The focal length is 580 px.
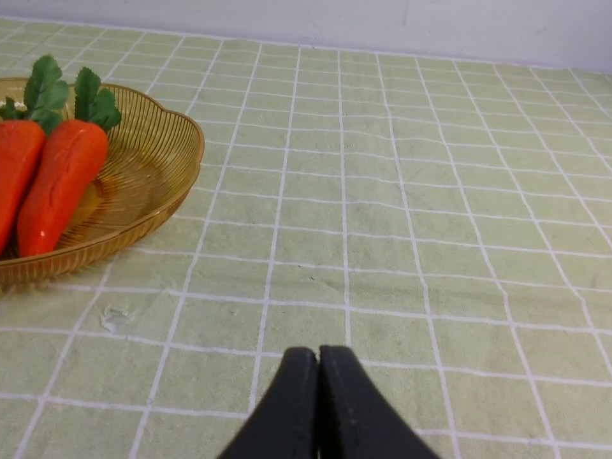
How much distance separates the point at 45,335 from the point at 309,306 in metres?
0.14

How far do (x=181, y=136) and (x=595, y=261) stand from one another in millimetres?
305

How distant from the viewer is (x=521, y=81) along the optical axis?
0.68 m

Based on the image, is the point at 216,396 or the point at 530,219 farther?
the point at 530,219

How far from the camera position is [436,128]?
55.7 centimetres

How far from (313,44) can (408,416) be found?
1.864 feet

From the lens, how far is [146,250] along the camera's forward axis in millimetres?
367

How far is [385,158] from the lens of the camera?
19.55 inches

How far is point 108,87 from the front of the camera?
0.47 meters

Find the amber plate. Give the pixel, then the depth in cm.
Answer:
(159, 147), 43.8 cm

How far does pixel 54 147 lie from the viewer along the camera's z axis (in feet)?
1.24

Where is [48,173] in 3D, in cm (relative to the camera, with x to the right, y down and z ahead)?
(-16.1, -3.5, 36.2)

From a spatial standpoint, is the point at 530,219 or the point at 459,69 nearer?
the point at 530,219

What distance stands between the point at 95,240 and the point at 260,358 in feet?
0.36

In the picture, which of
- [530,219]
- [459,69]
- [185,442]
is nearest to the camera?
[185,442]

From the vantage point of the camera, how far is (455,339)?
1.055 ft

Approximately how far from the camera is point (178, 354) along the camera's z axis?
29.7cm

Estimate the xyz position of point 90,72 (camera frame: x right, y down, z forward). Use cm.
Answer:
(-16.8, -12.2, 45.3)
